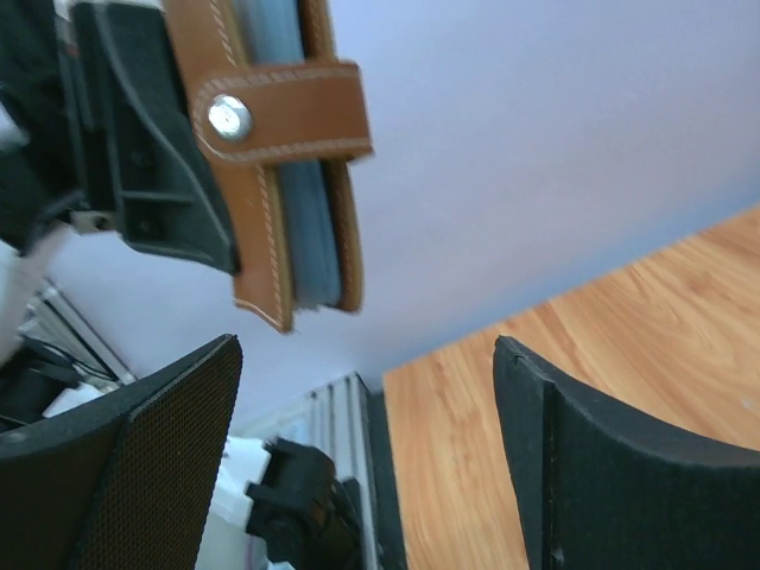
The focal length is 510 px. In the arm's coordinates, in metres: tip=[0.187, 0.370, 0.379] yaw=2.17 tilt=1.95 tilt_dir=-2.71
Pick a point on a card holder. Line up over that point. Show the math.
Card holder: at (274, 113)
Going straight down, the gripper lands at: (366, 349)
Offset right in the picture ≈ 0.007 m, after correcting for the viewing angle (in raw pixels, the point is left of the landing spot)
Offset up in the picture ≈ -0.001 m
Picture right, in the arm's axes = (cos(yaw), sin(yaw)) = (cos(2.17), sin(2.17)) = (-0.564, 0.826)
Picture up, in the arm's axes = (-sin(yaw), cos(yaw)) = (-0.826, -0.564)
Move = offset right × picture right + offset up × picture up = 0.007 × (-0.564, 0.826) + (-0.001) × (-0.826, -0.564) = (-0.003, 0.006) m
Target = tip + move = (0.187, 0.370) + (-0.003, 0.006) = (0.184, 0.376) m
Length of the move = √((-0.003)² + 0.006²) = 0.007 m
Lined up already (within 0.02 m)? 0.007 < 0.02, so yes
